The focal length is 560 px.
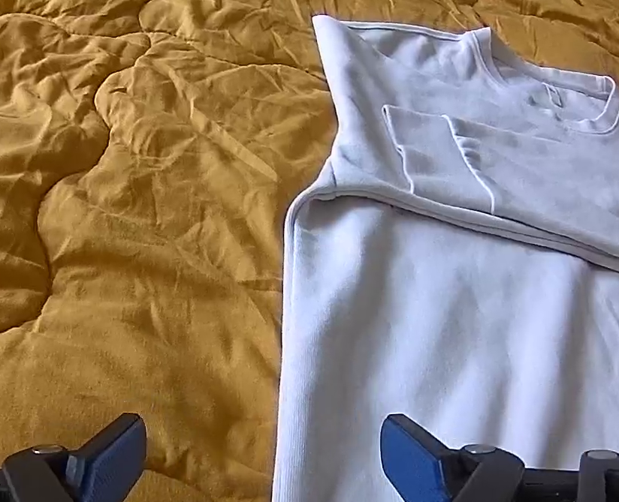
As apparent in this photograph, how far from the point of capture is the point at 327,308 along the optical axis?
247 mm

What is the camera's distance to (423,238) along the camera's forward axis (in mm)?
317

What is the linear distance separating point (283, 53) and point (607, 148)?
1.040 ft

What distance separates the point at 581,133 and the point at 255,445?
0.440 meters

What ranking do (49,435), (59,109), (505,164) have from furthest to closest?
(505,164)
(59,109)
(49,435)

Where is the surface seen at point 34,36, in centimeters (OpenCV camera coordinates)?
(-19.3, -15.9, 35.0)

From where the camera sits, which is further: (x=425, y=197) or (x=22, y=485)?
(x=425, y=197)

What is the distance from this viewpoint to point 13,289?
21.6 centimetres

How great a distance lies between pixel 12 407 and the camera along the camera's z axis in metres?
0.165

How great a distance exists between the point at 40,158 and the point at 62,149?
0.55 inches

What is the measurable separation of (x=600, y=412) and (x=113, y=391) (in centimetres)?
23.2

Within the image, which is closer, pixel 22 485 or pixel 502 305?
pixel 22 485

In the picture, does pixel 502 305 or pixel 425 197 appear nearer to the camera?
pixel 502 305

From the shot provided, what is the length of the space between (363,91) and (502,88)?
172mm

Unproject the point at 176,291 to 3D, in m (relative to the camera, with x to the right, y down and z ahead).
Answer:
(-0.060, 0.018, 0.250)

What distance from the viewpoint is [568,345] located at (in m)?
0.277

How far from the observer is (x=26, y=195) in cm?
25.1

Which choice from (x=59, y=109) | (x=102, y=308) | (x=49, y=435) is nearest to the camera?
(x=49, y=435)

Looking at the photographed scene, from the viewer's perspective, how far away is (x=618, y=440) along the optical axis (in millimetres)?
240

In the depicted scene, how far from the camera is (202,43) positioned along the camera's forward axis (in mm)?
395

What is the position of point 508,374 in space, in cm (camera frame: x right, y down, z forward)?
(9.7, 5.8, 25.5)

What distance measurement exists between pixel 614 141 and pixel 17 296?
529 mm

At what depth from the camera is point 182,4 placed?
1.361ft
